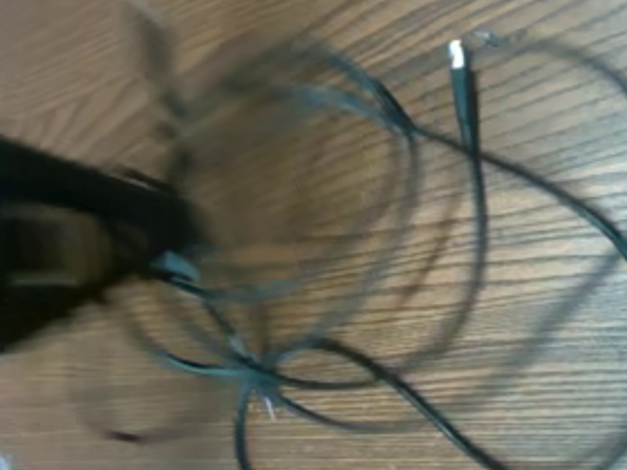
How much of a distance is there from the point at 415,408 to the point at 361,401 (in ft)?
0.11

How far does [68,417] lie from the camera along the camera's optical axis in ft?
1.78

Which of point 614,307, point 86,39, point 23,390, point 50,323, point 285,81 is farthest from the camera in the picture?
point 23,390

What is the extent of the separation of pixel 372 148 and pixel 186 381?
196 mm

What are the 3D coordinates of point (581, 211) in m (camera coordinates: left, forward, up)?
(-0.121, 0.316, 0.011)

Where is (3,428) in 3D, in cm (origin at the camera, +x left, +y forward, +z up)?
(23.1, 58.8, -14.7)

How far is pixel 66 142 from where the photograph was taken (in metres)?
0.52

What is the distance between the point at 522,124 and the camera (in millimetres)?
330

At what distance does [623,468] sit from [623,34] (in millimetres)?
194

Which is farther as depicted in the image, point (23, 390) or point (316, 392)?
point (23, 390)

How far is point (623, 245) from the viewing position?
1.000 ft

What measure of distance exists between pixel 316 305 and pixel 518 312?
118 millimetres

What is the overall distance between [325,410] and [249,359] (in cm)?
5.9

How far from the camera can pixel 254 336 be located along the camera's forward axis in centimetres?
43.5

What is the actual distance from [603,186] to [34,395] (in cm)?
43.8

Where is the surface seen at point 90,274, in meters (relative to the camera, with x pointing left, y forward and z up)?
(0.073, 0.257, -0.013)

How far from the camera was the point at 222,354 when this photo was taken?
451 millimetres

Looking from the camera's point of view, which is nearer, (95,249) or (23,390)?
(95,249)

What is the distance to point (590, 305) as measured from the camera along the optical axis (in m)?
0.32

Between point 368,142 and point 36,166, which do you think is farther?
point 368,142

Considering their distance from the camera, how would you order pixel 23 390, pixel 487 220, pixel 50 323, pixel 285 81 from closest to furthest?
1. pixel 50 323
2. pixel 487 220
3. pixel 285 81
4. pixel 23 390

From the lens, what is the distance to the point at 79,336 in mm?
528

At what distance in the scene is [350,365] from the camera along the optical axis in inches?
15.58
